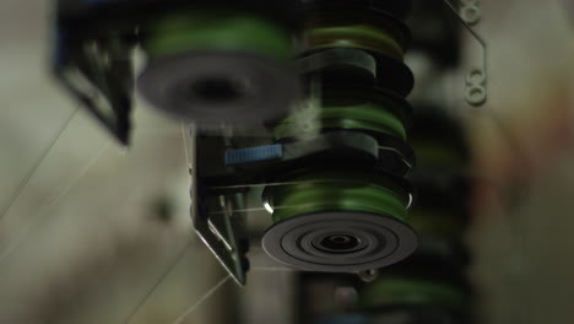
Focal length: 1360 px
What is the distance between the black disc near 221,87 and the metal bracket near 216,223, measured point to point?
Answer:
5.2 inches
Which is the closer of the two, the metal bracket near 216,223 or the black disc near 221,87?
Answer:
The black disc
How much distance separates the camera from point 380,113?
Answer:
26.1 inches
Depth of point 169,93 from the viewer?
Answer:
22.8 inches
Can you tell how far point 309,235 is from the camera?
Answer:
26.1 inches
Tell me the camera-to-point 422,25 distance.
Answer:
32.7 inches
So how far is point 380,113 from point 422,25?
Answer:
7.2 inches
